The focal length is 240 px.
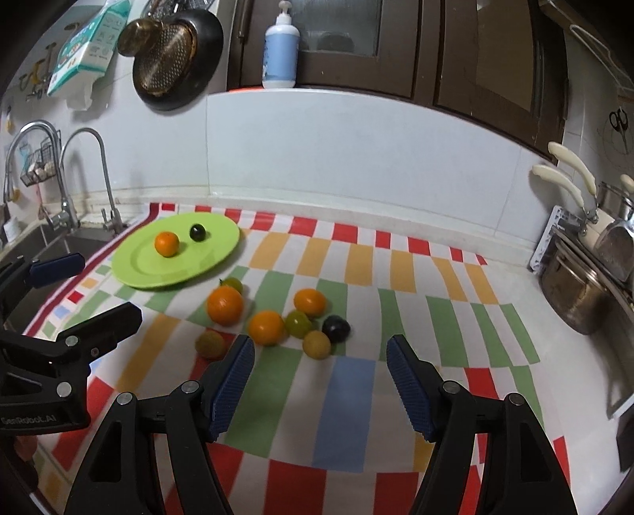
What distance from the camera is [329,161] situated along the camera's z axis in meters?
0.384

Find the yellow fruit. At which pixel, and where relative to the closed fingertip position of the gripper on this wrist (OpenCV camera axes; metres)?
(316, 345), offset (-0.005, 0.028, 0.082)

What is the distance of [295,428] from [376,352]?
111 millimetres

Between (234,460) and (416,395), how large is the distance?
150mm

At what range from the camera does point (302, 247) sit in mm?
380

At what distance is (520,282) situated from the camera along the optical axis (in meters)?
0.361

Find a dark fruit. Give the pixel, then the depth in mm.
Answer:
(197, 232), 350 mm

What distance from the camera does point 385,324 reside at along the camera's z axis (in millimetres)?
264

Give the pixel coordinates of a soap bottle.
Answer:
(280, 50)

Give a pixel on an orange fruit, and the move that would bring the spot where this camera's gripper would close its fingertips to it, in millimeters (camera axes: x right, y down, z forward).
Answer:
(167, 244), offset (-225, -78, 176)

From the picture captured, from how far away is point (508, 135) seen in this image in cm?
33.5

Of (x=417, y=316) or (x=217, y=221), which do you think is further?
(x=217, y=221)

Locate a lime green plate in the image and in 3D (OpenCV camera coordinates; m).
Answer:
(131, 269), at (-0.275, -0.004, 0.277)

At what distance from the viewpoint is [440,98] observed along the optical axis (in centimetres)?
33.2

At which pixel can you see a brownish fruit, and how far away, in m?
(210, 345), 0.196 m

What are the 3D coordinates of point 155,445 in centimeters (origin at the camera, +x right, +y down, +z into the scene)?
(-13.1, 13.8, 12.4)

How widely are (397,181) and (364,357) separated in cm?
30.3

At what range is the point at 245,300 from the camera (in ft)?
0.896

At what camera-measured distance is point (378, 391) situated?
0.195 meters

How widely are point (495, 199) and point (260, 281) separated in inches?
17.53

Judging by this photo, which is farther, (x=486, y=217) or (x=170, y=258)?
(x=486, y=217)

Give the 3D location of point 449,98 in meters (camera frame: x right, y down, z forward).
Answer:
(0.246, -0.330, 0.327)

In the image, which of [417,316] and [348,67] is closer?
[417,316]
